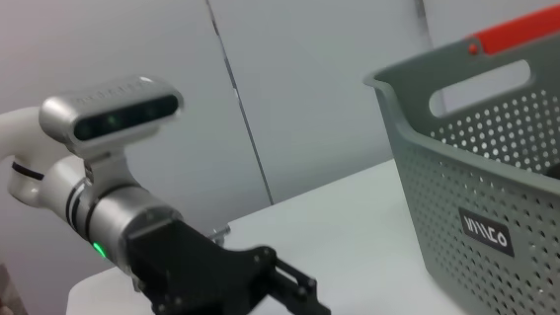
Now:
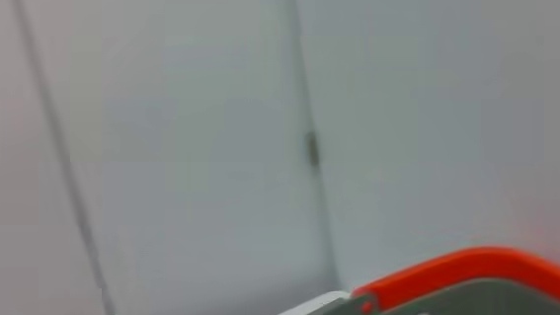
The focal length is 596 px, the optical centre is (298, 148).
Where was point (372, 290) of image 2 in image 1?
[476, 36]
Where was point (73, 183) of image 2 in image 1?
[223, 41]
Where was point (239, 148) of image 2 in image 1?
[356, 8]
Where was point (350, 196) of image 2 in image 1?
[458, 37]
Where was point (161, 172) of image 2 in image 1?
[292, 31]
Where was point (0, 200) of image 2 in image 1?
[169, 55]
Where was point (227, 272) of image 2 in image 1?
[352, 124]
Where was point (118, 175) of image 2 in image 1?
[257, 34]
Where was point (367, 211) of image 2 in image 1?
hidden
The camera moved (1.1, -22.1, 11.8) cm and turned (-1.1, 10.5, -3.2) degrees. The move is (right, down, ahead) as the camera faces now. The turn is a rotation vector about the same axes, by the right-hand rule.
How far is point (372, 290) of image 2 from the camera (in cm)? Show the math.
In image 1: (476, 36)
Lens distortion: small
Corrected for the turn = (476, 36) rotated by (1.1, -10.5, 3.2) degrees = (368, 35)
Shift in y = 35 - 290 = -255 px
Pixels from centre = 35 - 148 = -113 px
Depth = (focal length * move down - pixels from centre * move ahead) / shift = (596 * (-22.1) - (-113) * 11.8) / (-255) = (-13171.6 - (-1333.4)) / (-255) = -11838.2 / (-255) = 46.4 cm
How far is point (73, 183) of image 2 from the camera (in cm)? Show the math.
In image 1: (223, 41)
Lens distortion: small
Corrected for the turn = (223, 41) rotated by (1.1, -10.5, 3.2) degrees = (114, 17)
Shift in y = 17 - 183 = -166 px
Pixels from centre = 17 - 148 = -131 px
Depth = (focal length * move down - pixels from centre * move ahead) / shift = (596 * (-22.1) - (-131) * 11.8) / (-166) = (-13171.6 - (-1545.8)) / (-166) = -11625.8 / (-166) = 70.0 cm
